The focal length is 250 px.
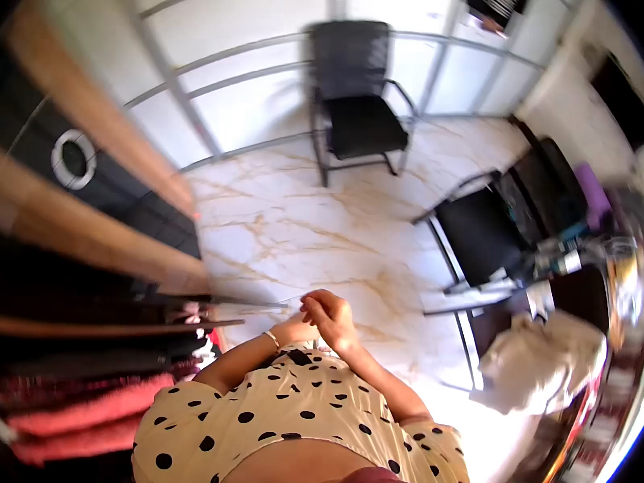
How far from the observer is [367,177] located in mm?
1636

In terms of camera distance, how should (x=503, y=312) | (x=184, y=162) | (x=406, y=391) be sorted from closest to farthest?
(x=406, y=391) < (x=503, y=312) < (x=184, y=162)

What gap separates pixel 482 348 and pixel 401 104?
4.332ft

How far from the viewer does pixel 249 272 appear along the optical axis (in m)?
1.52

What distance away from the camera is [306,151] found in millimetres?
1710

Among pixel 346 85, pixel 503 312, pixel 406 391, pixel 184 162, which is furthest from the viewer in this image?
pixel 184 162

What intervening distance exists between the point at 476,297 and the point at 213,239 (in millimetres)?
1757

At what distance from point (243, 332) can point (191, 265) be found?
54.4 centimetres

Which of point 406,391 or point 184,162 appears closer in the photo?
point 406,391

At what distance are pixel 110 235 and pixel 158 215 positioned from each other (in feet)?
1.04

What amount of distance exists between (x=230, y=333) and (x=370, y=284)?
0.93 metres

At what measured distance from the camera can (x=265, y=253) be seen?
152.7cm

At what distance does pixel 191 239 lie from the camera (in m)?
1.39

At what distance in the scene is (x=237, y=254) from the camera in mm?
1538

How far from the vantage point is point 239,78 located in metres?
1.10

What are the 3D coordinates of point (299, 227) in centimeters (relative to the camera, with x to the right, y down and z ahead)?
(-14.1, -9.0, 157.5)

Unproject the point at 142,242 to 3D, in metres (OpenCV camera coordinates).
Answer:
(-1.037, 0.003, 1.155)

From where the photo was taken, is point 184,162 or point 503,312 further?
point 184,162

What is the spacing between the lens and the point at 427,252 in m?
1.49

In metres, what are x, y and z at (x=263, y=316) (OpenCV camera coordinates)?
(-0.363, 0.466, 1.452)

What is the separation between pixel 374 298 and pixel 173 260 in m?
1.26

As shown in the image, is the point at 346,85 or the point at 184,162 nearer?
the point at 346,85

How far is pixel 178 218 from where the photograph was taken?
4.152 ft
